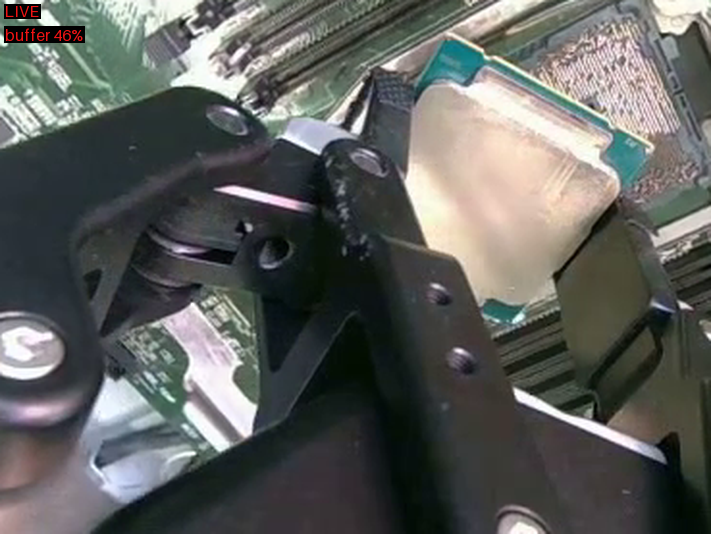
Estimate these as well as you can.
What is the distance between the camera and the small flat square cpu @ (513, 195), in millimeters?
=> about 142 millimetres
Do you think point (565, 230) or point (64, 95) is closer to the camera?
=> point (565, 230)
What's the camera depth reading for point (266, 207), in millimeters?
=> about 104 millimetres
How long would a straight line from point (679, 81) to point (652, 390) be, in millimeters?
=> about 87 millimetres
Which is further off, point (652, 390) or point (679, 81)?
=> point (679, 81)
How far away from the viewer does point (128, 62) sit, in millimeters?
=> about 181 millimetres
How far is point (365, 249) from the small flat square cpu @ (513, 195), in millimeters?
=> about 59 millimetres
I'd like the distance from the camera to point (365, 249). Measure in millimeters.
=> about 91 millimetres
